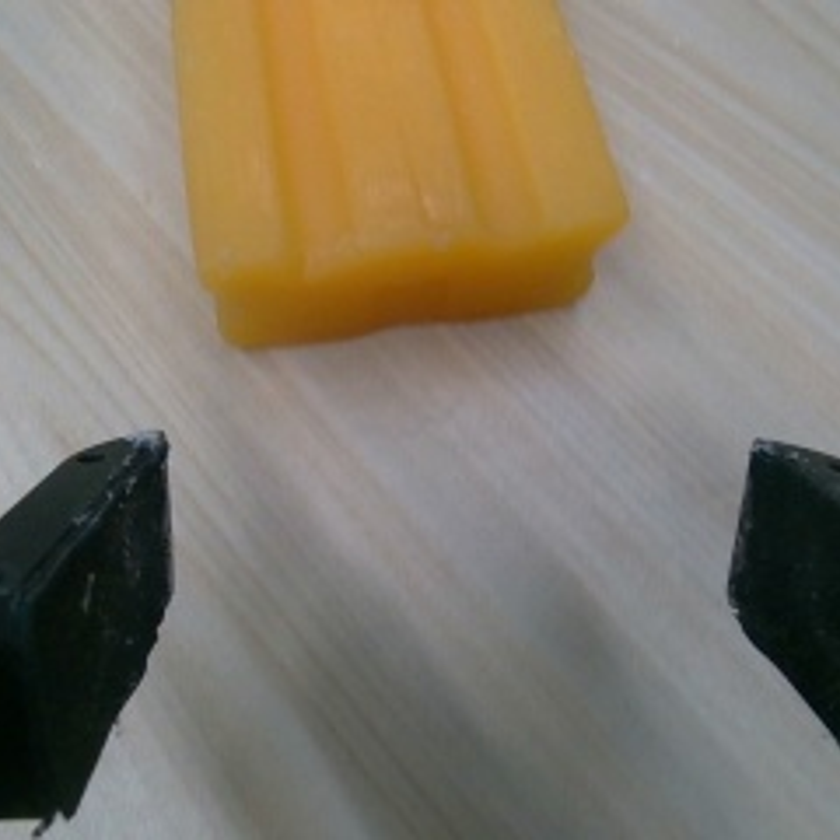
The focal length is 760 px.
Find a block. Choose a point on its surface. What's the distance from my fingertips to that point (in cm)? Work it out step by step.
Where the fingertips would meet: pixel (437, 463), depth ≈ 11.2 cm
Block: pixel (390, 159), depth ≈ 12.8 cm
Forward = object depth - fingertip depth = 12.8 - 11.2 = 1.6 cm
Right of the fingertips ≈ -0.7 cm
Down from the fingertips ≈ -5.0 cm
Distance = sqrt(forward^2 + right^2 + down^2) = sqrt(1.6^2 + (-0.7)^2 + (-5.0)^2) = 5.3 cm
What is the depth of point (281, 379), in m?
0.145
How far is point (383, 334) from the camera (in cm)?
14.9
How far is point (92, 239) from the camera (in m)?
0.155
